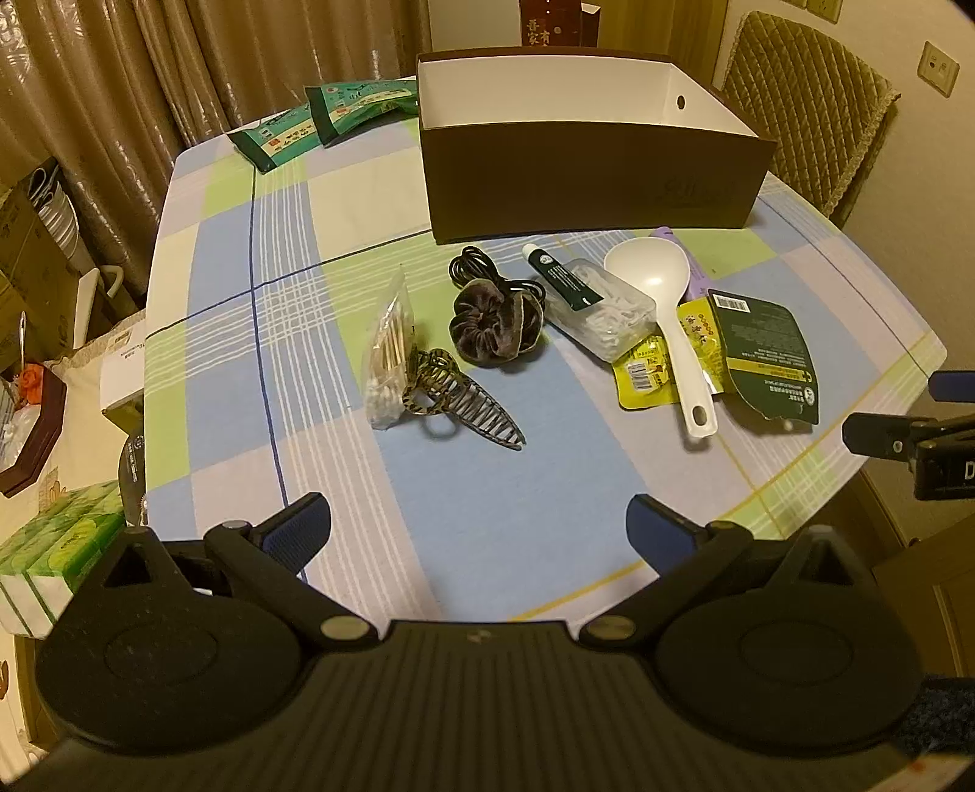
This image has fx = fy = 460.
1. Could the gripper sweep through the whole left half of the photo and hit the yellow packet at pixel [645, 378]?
No
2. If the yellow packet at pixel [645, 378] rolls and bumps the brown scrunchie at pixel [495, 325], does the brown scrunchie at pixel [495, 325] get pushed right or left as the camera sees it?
Left
